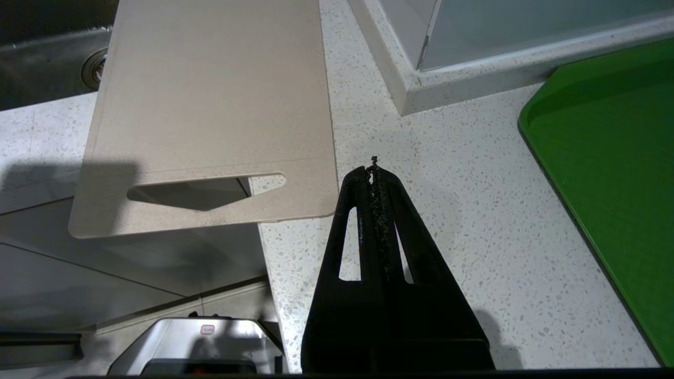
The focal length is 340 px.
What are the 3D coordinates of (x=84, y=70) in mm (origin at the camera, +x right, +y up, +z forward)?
(-478, 229, 636)

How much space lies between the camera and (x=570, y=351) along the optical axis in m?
0.272

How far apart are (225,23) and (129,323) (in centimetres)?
105.0

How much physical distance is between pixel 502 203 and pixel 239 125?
271 millimetres

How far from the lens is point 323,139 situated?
34.7 centimetres

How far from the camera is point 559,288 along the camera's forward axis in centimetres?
29.2

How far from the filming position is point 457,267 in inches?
11.83

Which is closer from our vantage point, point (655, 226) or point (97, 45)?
point (655, 226)

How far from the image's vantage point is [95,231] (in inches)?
11.86

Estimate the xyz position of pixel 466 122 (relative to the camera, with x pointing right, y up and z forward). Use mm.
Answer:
(138, 73, 362)

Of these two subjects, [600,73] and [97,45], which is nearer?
[600,73]

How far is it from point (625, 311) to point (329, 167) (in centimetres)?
28.6

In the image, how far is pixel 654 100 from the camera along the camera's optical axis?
362mm

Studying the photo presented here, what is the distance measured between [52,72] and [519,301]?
84.0 centimetres

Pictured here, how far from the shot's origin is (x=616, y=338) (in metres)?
0.276

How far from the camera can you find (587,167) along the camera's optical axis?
13.16 inches

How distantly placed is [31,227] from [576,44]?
2.087ft

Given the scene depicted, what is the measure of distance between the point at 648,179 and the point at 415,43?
0.862 ft

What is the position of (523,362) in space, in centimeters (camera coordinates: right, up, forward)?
(14.8, -13.6, 26.8)

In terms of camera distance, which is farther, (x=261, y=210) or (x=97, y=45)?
(x=97, y=45)

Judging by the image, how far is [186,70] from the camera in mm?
369
